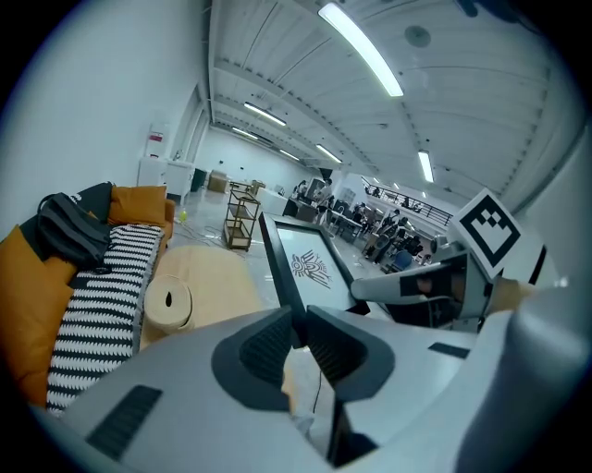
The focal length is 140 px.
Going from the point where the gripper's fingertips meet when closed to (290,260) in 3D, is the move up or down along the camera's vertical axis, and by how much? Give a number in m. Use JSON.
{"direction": "up", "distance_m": 0.029}

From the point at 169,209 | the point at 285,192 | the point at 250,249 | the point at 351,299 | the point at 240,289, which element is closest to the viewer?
the point at 351,299

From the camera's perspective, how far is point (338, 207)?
501.8 centimetres

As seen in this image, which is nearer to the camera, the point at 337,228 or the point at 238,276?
the point at 238,276

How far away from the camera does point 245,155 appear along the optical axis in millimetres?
4726

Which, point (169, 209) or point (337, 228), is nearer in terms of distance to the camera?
point (169, 209)

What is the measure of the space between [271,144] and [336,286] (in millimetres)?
5857

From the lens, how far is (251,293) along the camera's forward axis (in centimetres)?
66.2

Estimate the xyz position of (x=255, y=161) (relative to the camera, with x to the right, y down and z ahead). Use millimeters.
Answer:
(-1526, -2902, 4838)

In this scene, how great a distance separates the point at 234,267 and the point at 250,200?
107.3 cm

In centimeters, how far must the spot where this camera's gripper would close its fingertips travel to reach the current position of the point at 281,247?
5.8

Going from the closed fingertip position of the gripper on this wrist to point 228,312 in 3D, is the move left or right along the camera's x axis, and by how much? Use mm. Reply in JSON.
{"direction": "left", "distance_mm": 287}

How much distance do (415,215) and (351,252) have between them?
2888 mm

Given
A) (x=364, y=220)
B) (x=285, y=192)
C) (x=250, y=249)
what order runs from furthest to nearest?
1. (x=285, y=192)
2. (x=364, y=220)
3. (x=250, y=249)

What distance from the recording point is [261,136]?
4526mm

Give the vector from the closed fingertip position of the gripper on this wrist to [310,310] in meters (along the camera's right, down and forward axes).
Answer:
(0.003, 0.003, -0.011)

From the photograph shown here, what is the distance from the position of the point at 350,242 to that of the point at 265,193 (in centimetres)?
337.8

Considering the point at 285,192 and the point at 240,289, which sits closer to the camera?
the point at 240,289

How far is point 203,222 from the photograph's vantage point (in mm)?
2074

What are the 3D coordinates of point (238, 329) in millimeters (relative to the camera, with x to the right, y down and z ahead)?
(-33, 53, 69)

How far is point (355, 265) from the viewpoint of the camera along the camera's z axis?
115.90 inches

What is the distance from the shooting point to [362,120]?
7.130ft

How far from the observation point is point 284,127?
12.807 feet

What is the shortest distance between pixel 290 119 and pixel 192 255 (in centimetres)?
439.3

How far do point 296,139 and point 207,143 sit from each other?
345.6 centimetres

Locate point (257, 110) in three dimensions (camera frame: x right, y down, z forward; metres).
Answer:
(-0.929, -3.093, 2.644)

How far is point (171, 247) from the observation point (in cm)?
123.2
